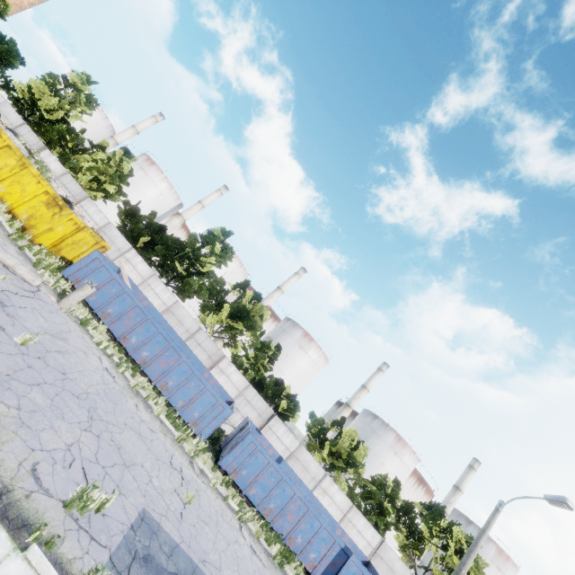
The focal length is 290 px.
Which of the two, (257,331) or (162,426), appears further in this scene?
(257,331)

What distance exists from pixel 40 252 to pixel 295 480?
19.7 meters

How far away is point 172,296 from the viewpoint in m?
22.9

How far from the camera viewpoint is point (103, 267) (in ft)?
52.2

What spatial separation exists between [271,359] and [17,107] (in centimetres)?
3385

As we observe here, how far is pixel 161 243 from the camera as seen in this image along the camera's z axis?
2973cm

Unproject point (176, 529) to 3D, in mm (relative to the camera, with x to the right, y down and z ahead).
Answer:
(-3036, 6626, 7867)

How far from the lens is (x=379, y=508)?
2569 centimetres

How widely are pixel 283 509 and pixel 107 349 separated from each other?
37.9 feet

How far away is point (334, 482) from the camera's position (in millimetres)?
21391

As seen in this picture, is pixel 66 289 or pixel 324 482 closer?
pixel 66 289

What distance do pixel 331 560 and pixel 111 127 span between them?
83780 millimetres

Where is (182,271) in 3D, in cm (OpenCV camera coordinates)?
(-920, -138, 2527)

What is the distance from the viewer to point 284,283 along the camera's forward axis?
55.7 meters

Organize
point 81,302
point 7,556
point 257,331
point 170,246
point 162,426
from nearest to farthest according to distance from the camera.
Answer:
point 7,556 < point 162,426 < point 81,302 < point 170,246 < point 257,331

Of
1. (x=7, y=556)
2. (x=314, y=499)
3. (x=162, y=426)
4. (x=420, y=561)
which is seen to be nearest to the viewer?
(x=7, y=556)

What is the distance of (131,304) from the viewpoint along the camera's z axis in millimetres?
15648

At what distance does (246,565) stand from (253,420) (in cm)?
1194

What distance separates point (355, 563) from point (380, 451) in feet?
139

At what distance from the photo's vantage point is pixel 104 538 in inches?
220

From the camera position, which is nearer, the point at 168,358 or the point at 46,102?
the point at 168,358

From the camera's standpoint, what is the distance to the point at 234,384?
21984 millimetres

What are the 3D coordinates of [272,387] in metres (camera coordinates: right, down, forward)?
(-1.45, 9.82, 28.17)
